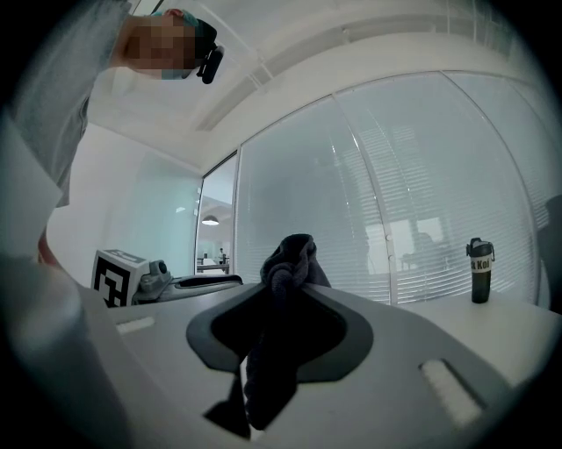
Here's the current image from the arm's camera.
Is it more than 30 inches from the camera to the spot at (x=190, y=200)? Write 1 for yes and 0 for no.
Answer:
1
Find the depth of the dark cloth near (x=285, y=260).
Answer:
About 4.2 inches
What's the z-distance of the spot at (x=299, y=276) from the camera?
Answer:
About 3.7 inches
Which has the larger distance to the camera, the spot at (x=283, y=203) or the spot at (x=187, y=179)?
Answer:
The spot at (x=187, y=179)
i need the depth for the spot at (x=175, y=203)
Answer:
About 59.9 inches
How much distance lies between the dark cloth near (x=285, y=260) and the spot at (x=391, y=167), point to point?
Answer:
About 31.0 inches
Which is farther away in this picture, the spot at (x=363, y=120) or the spot at (x=391, y=167)?
Answer:
The spot at (x=363, y=120)
